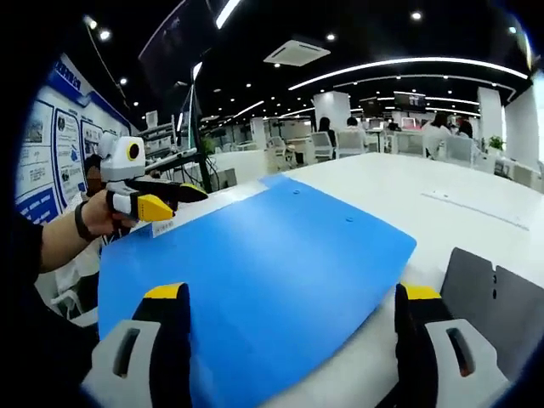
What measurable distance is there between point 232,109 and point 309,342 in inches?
250.81

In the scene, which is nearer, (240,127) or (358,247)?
(358,247)

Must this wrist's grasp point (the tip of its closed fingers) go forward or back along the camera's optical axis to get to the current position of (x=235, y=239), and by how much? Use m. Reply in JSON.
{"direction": "forward", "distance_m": 0.033}

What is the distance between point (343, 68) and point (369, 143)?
209.5 cm

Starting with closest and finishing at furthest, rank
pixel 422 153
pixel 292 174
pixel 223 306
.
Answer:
pixel 223 306 → pixel 292 174 → pixel 422 153

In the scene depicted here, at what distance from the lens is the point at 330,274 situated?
122 millimetres

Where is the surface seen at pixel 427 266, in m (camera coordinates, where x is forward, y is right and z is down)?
(0.147, 0.149, 0.065)

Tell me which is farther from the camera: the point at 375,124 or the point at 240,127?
the point at 240,127

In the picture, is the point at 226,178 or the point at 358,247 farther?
the point at 226,178

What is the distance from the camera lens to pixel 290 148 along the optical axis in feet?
15.26

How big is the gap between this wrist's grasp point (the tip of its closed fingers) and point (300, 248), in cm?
2.9

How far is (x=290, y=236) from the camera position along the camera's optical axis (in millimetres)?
164

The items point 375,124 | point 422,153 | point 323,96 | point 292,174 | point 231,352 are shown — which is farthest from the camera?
point 323,96

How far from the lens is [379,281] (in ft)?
0.38

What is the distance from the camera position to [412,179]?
418 mm

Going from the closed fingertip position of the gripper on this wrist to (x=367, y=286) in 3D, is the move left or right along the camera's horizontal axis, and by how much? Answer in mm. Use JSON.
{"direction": "right", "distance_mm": 44}

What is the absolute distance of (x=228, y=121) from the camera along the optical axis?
5280 millimetres

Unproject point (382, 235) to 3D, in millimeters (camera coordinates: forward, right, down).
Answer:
(155, 88, 28)

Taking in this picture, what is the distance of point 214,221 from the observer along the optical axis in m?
0.19

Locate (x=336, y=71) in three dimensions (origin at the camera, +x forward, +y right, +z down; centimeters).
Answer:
(343.1, 112.5, -333.9)

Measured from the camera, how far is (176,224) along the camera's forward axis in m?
0.19

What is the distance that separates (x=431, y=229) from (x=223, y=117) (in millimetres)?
6388

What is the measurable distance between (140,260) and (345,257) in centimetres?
19.3

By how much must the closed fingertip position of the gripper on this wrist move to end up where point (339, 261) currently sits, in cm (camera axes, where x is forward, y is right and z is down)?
(0.6, 2.7, -1.2)

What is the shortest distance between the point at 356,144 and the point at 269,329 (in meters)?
2.85

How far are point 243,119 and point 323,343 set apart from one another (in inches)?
244.31

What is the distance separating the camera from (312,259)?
5.31 inches
